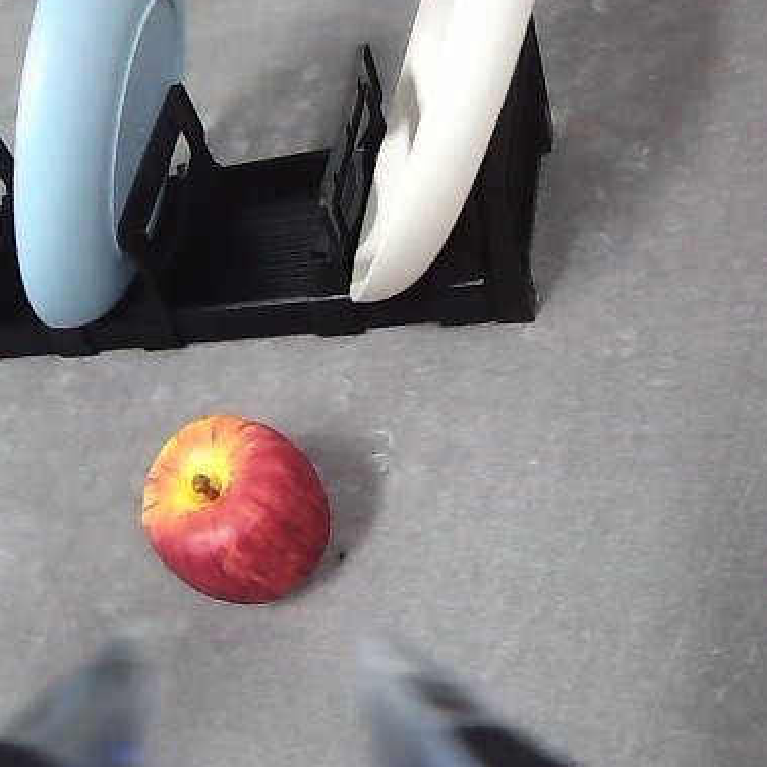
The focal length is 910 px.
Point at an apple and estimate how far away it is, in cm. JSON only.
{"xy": [234, 501], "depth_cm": 33.5}
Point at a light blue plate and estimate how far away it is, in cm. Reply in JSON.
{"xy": [104, 57], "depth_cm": 35.2}
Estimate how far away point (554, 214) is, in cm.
43.1
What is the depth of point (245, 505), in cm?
33.3
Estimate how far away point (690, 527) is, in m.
0.332
